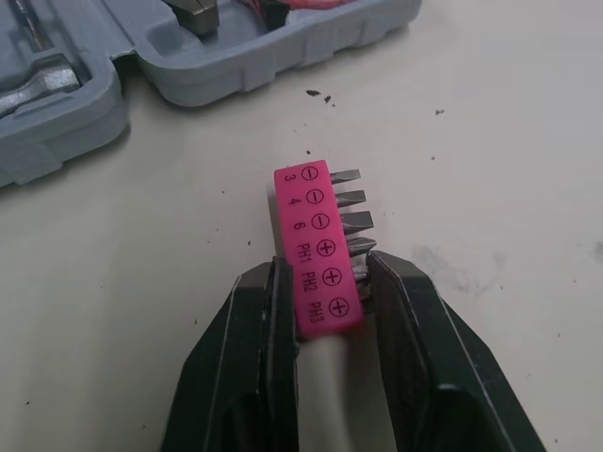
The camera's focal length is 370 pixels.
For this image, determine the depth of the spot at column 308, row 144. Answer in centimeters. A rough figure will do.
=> The depth is 12 centimeters.
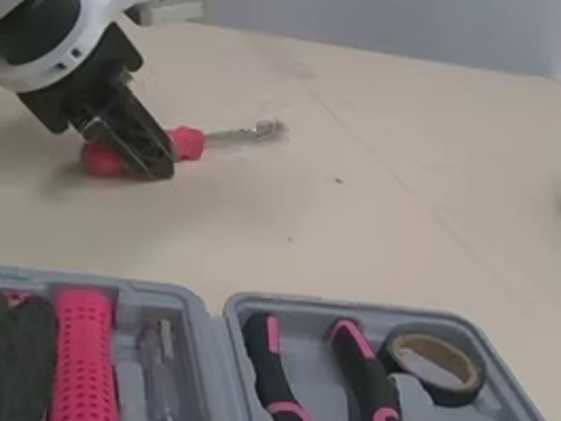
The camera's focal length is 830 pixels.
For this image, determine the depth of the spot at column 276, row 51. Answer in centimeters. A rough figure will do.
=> The depth is 77 centimeters.
